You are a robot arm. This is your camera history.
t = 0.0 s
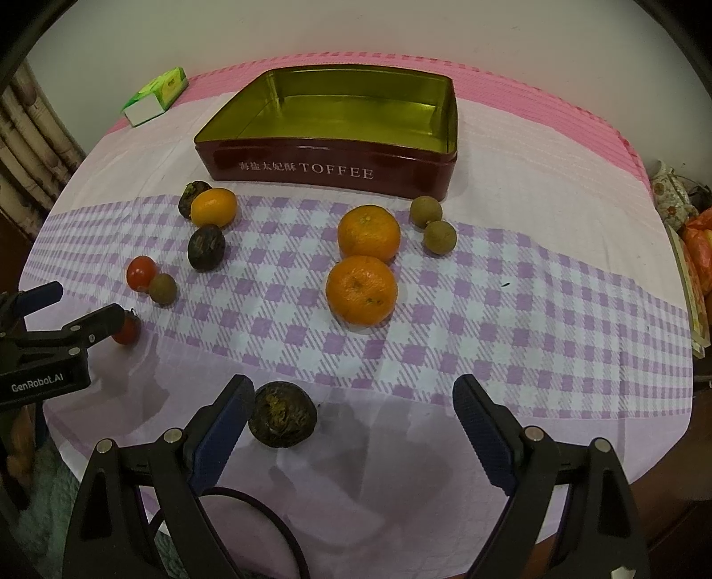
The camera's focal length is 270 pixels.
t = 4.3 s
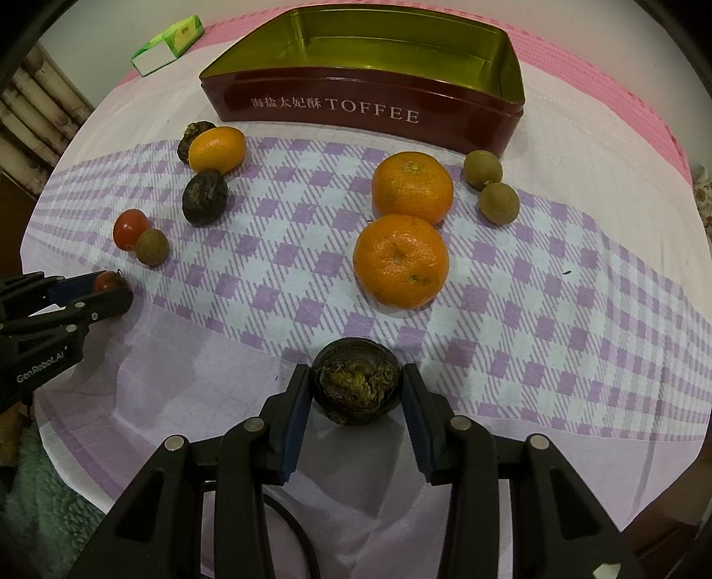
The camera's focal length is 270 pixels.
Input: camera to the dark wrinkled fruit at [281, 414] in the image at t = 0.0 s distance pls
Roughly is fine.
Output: 133 mm
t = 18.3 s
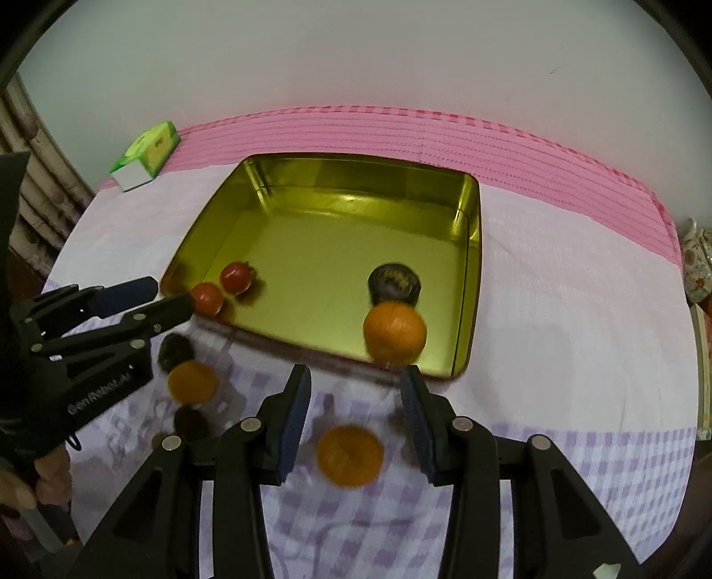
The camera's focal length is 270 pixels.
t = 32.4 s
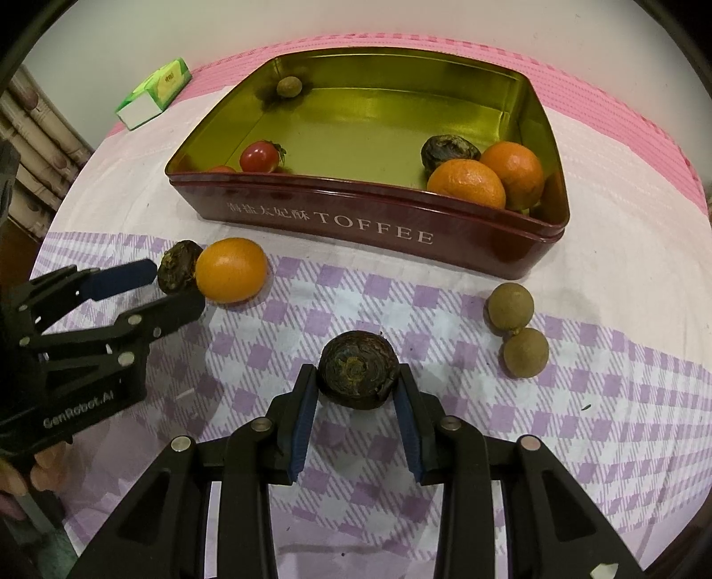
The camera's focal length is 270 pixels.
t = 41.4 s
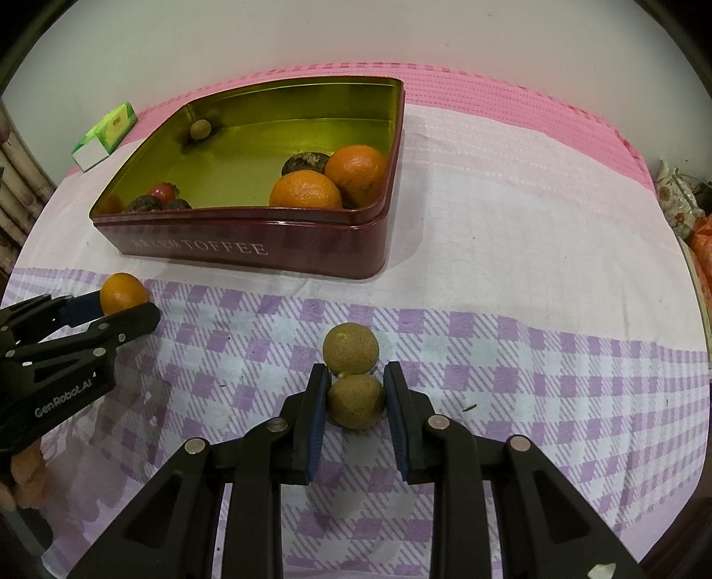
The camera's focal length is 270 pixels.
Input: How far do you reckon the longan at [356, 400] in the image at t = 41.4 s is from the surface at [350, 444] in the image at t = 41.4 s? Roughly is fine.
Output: 27 mm
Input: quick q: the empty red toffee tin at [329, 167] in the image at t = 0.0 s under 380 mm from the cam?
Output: yes
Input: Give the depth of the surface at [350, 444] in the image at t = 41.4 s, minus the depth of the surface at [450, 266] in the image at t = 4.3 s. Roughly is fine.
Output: -21 mm
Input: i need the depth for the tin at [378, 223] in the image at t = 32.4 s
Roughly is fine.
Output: 127 mm
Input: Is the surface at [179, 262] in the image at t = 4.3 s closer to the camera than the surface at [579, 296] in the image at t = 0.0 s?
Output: yes
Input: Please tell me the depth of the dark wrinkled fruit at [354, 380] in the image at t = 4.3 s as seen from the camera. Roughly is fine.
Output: 104 mm
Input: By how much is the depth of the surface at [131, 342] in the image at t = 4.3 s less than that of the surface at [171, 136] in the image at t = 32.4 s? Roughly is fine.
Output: 100 mm
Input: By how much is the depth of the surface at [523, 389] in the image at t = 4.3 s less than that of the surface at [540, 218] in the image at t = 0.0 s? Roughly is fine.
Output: 85 mm
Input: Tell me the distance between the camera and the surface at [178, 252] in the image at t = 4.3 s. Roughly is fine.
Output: 153 mm
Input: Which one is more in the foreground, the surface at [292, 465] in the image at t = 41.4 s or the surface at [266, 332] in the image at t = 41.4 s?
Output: the surface at [292, 465] in the image at t = 41.4 s
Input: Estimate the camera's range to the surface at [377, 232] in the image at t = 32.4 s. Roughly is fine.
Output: 136 mm
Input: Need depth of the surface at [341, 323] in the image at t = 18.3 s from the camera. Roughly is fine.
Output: 211 mm
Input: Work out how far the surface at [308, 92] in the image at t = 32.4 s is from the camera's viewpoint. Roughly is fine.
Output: 219 mm
